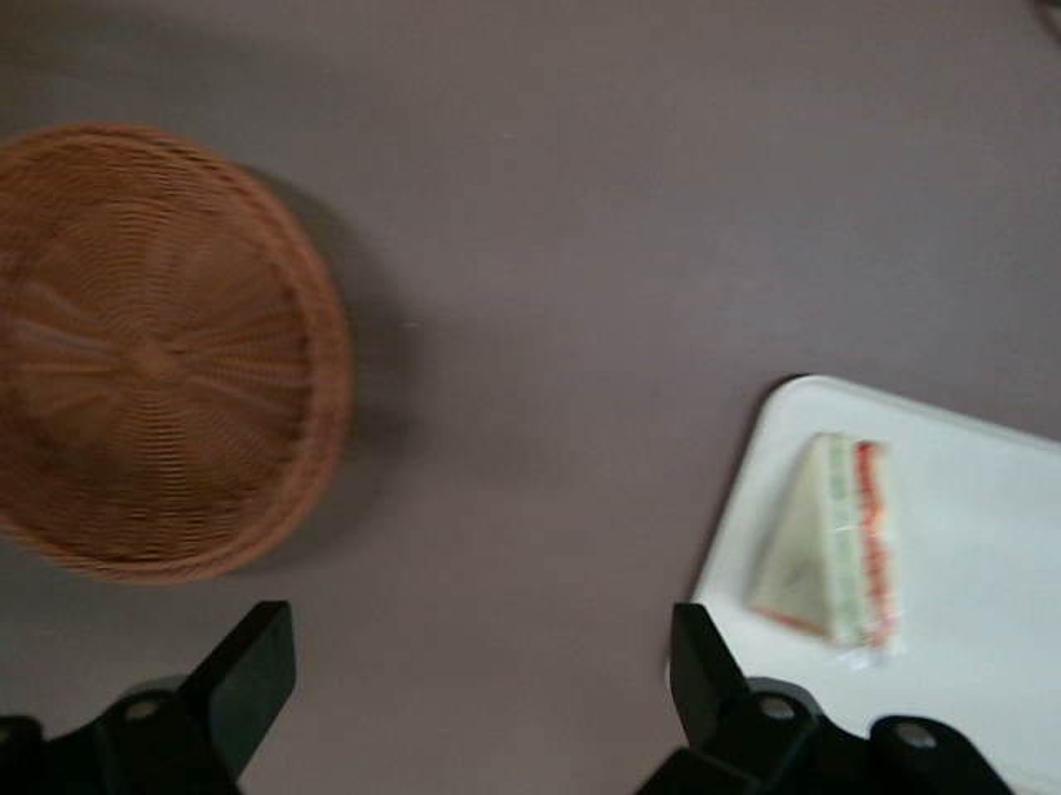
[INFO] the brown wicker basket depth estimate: 17.7 in
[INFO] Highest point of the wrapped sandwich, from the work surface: 0.9 in
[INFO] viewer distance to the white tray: 17.7 in
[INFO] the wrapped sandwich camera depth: 17.6 in
